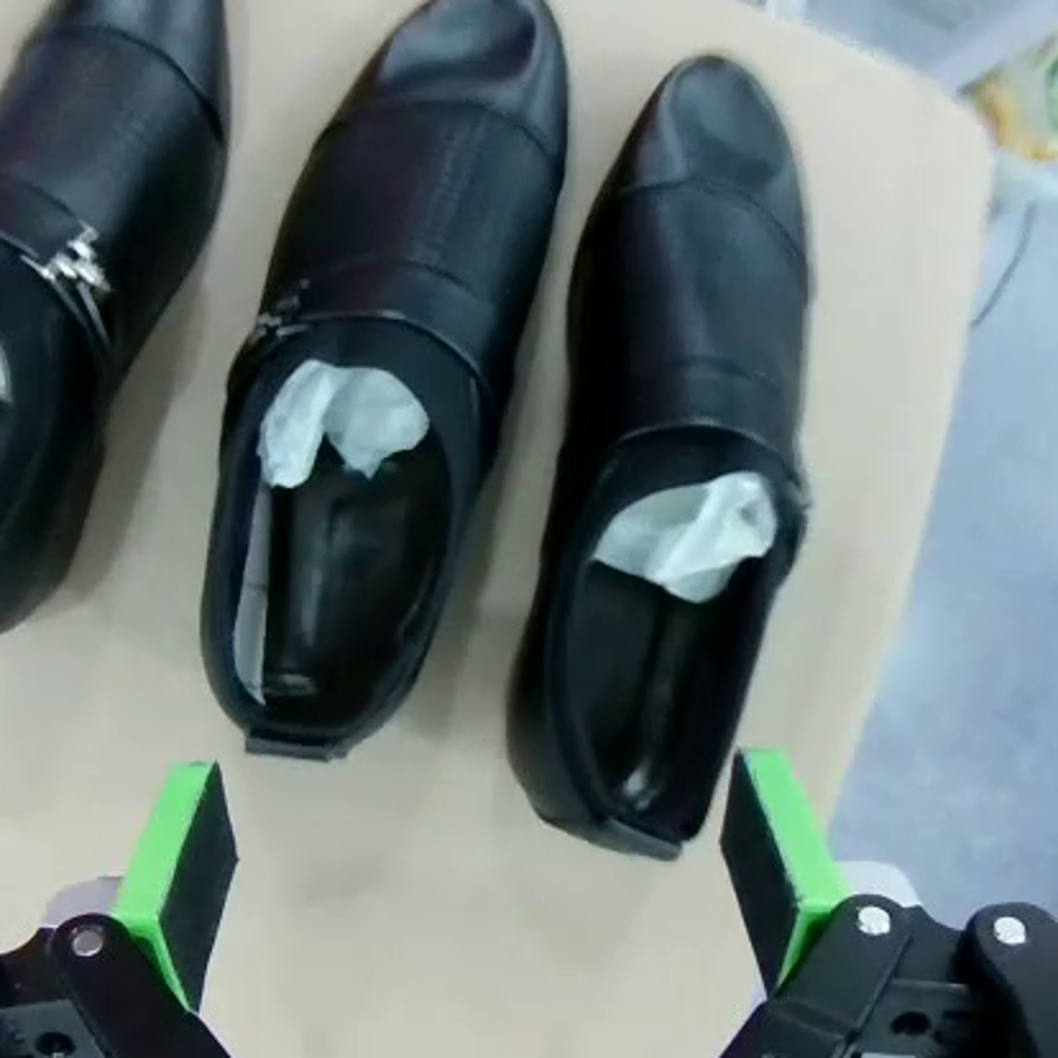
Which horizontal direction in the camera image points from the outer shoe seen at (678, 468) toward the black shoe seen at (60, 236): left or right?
left
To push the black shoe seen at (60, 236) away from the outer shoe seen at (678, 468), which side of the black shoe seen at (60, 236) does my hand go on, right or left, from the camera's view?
right
